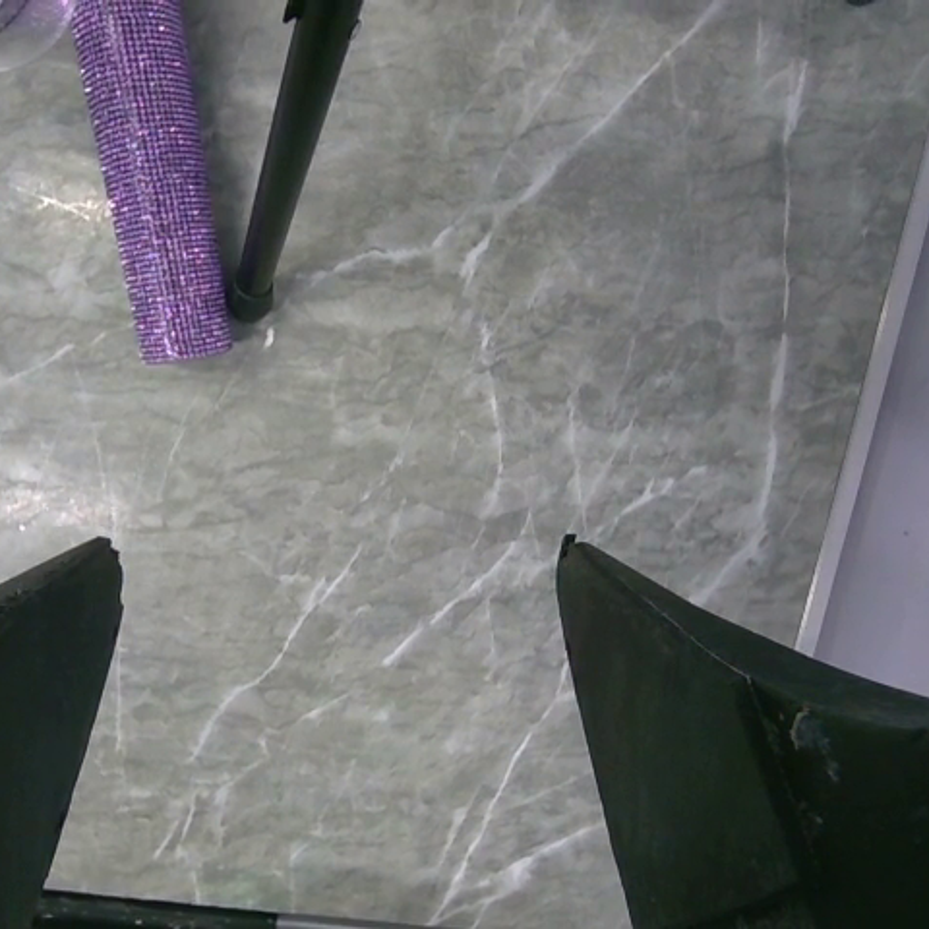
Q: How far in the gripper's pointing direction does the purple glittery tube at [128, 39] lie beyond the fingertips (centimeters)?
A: 20 cm
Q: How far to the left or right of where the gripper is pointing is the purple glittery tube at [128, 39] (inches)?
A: Left: 3 in
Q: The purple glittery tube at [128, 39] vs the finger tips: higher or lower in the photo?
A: Higher
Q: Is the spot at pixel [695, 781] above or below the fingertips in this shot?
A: Below
